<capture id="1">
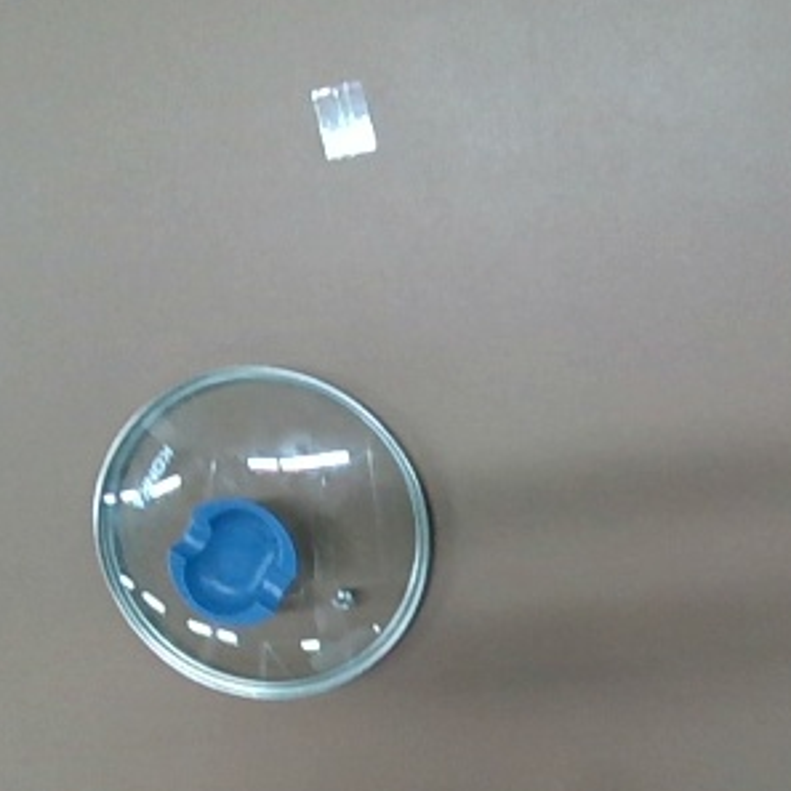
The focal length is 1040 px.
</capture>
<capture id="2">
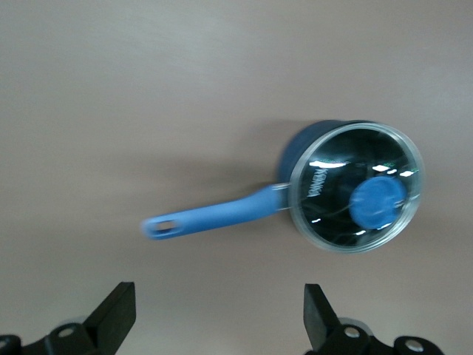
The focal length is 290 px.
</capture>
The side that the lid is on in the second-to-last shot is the left.
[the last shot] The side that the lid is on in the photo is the right.
